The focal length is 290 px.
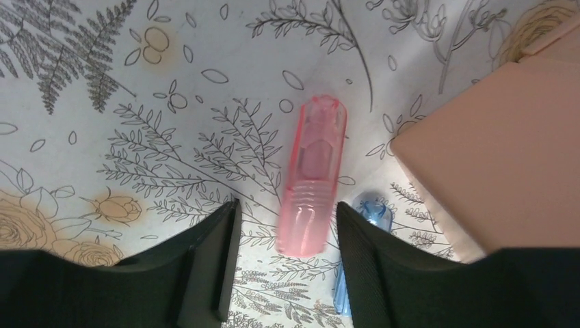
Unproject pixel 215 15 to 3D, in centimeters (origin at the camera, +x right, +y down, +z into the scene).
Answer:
(-2.8, -5.7, 10.9)

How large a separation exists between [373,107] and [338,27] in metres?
0.038

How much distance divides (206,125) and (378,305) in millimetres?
97

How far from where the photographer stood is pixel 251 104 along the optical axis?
0.127 m

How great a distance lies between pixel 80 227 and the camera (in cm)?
14.7

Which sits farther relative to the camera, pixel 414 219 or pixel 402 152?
pixel 414 219

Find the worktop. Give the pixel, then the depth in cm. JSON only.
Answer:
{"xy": [204, 55], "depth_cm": 11.5}

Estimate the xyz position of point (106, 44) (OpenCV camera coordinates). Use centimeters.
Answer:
(-7.0, -4.6, 10.9)

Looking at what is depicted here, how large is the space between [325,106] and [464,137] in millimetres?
57

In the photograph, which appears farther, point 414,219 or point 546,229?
point 414,219

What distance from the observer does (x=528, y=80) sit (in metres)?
0.114

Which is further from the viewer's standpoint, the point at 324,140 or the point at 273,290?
the point at 273,290

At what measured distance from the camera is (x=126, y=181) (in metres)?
0.137

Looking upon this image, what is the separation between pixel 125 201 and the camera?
143 mm

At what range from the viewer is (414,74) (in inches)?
5.04

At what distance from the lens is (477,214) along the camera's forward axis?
0.298ft

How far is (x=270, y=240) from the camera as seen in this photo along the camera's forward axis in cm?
16.6

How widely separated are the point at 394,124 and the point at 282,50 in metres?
0.063
